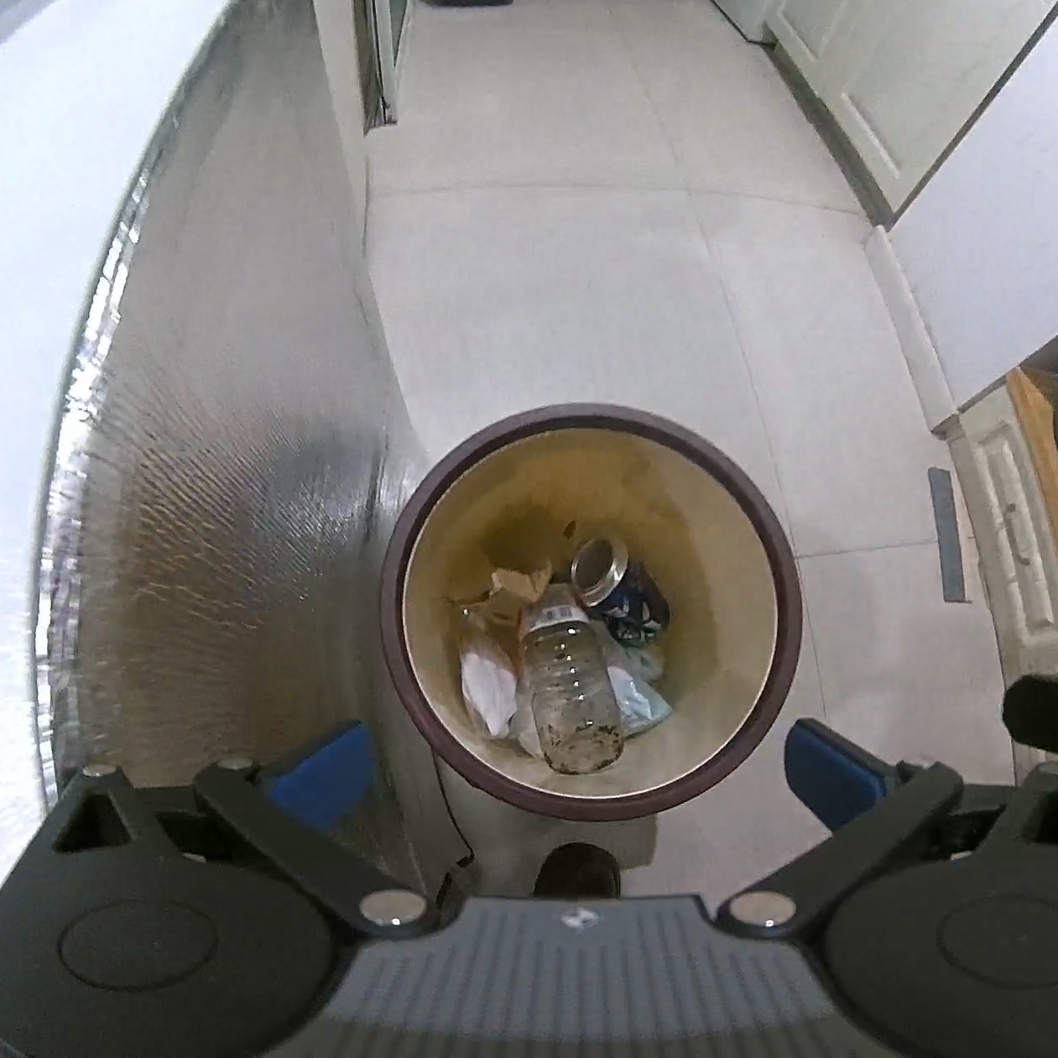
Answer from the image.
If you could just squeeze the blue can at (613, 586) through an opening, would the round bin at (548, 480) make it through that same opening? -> no
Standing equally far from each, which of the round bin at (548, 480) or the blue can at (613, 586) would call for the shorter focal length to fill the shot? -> the round bin
